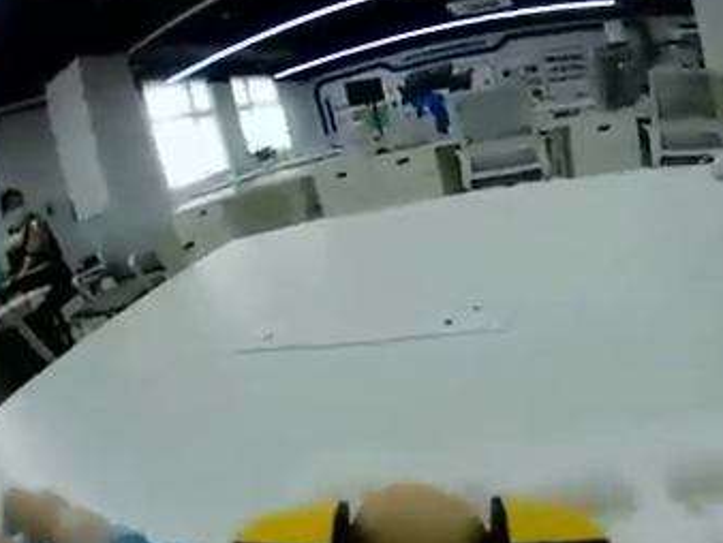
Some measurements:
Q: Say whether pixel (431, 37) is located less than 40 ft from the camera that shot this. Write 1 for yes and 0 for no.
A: 1
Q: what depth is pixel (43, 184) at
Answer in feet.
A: 12.8
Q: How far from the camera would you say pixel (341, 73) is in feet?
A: 20.3
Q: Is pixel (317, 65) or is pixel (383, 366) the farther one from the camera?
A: pixel (317, 65)
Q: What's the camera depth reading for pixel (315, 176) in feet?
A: 9.1
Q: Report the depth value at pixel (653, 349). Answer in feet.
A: 0.9
